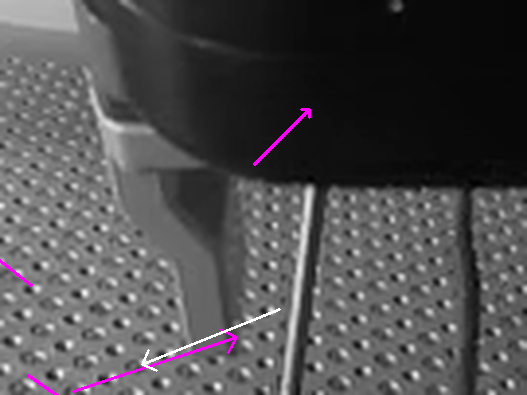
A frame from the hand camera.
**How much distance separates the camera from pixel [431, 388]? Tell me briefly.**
0.473 metres, roughly.

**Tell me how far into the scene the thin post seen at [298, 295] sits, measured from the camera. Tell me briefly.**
The depth is 0.425 metres.

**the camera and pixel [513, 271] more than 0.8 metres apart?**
nope

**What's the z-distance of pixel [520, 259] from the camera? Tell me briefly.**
About 0.580 metres from the camera.

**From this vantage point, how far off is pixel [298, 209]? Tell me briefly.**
About 0.605 metres from the camera.

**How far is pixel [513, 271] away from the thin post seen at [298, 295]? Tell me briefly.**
I'd say 0.181 metres.

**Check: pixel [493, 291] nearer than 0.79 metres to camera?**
yep

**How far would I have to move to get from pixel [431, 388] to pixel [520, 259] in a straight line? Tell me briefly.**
They're about 0.131 metres apart.

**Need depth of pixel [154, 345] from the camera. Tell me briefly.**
Estimated at 0.481 metres.

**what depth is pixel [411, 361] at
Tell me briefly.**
Approximately 0.488 metres.

